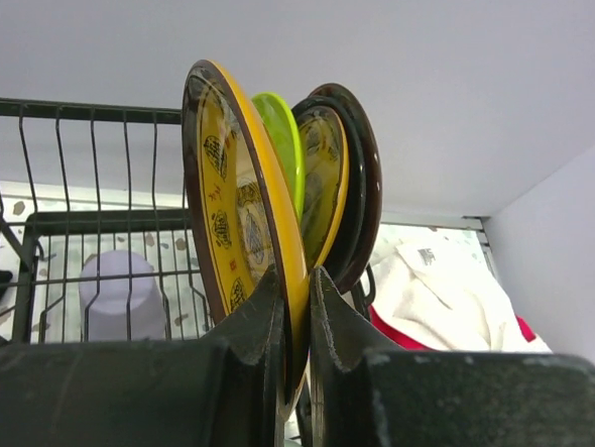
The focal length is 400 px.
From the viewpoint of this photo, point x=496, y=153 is 59.4 cm away.
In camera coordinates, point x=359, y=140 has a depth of 24.7 cm.
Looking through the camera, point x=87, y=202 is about 53.9 cm away.
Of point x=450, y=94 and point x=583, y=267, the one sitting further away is point x=583, y=267.
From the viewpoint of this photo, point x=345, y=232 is 25.3 cm away.
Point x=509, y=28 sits 40.5 cm from the camera.
